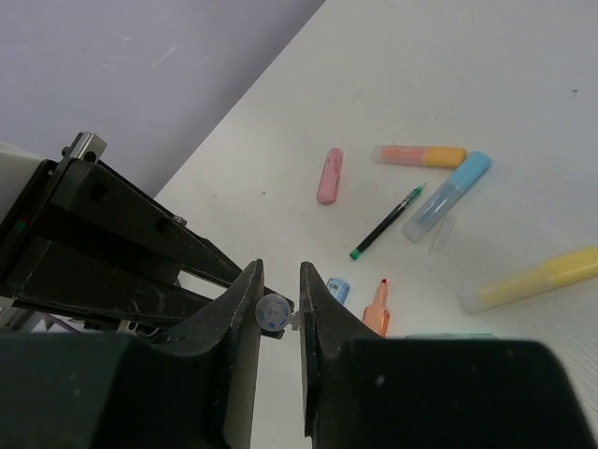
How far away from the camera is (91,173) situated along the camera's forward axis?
0.146m

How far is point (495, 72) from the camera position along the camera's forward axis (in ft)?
1.429

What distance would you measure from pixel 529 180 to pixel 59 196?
0.398m

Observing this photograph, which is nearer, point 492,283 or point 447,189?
point 492,283

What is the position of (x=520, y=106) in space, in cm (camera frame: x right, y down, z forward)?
(24.5, -13.7, 40.1)

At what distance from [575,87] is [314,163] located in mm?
318

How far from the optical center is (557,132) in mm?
369

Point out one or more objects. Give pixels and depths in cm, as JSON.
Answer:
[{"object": "pink marker", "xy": [330, 175], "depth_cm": 50.3}, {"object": "dark pen", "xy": [388, 223], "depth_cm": 43.2}]

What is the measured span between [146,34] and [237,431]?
2.334 ft

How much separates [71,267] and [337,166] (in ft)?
1.324

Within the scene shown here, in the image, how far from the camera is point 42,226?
0.475ft

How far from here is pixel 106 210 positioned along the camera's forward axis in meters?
0.152

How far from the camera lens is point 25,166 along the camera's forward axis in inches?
5.80

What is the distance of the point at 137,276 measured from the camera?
0.163m

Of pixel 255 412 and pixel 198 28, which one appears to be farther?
pixel 198 28

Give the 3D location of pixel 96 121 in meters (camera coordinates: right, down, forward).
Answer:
(-0.378, -0.203, 0.676)

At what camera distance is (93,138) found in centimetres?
16.3

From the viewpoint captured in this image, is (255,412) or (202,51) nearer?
(255,412)
